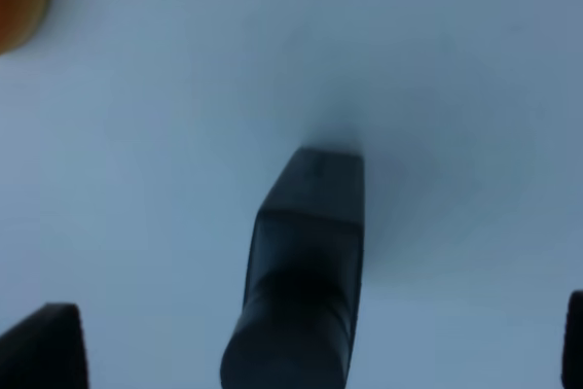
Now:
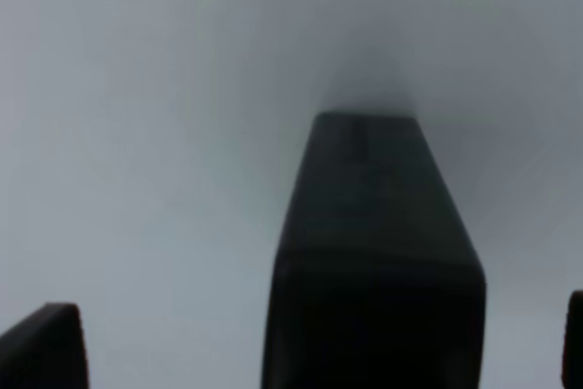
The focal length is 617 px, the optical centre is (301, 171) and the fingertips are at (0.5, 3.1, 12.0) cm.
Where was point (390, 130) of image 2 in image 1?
[340, 161]
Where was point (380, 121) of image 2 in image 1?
[337, 156]
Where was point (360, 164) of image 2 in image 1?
[311, 177]
